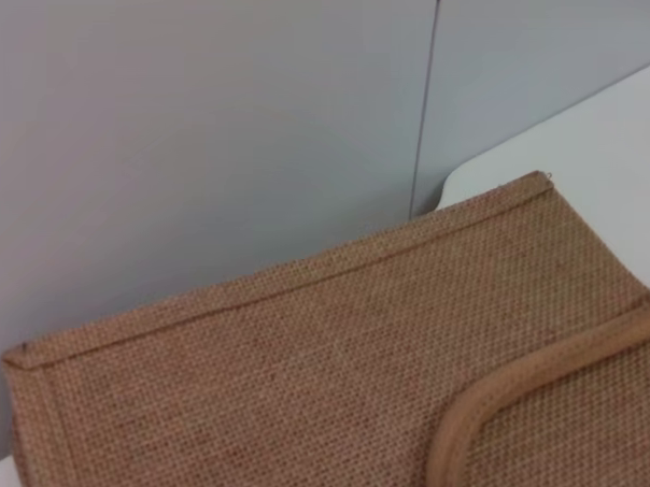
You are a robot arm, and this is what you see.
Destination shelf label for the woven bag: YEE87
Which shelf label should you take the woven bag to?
You should take the woven bag to the shelf labelled YEE87.
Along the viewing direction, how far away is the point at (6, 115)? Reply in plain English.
209 mm from the camera.
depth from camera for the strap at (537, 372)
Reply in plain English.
That's 244 mm.
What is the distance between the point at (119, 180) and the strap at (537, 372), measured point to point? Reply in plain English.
Close to 172 mm.
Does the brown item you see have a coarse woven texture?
Yes, its surface shows a coarse woven texture.
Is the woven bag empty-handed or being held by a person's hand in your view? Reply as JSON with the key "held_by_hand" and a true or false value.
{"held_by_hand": false}
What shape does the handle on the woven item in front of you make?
It is a rounded, tube-like handle that bends in a curve.
